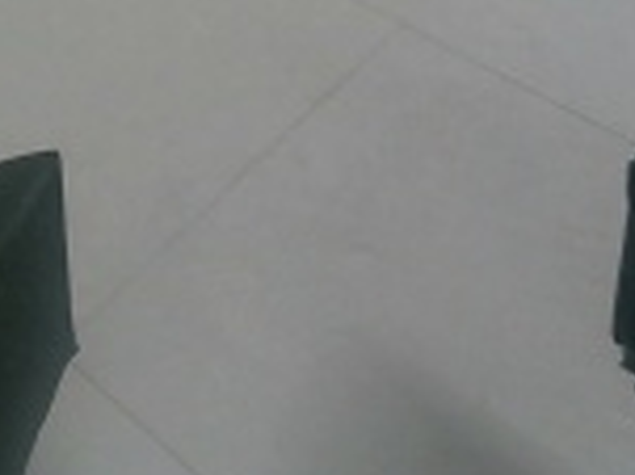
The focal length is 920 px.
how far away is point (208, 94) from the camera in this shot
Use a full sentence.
The camera sees point (208, 94) at a depth of 0.175 m.
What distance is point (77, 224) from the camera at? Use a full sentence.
The depth of point (77, 224) is 0.159 m.
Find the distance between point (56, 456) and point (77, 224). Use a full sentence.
From point (56, 456) to point (77, 224) it is 0.041 m.
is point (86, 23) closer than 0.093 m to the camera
No
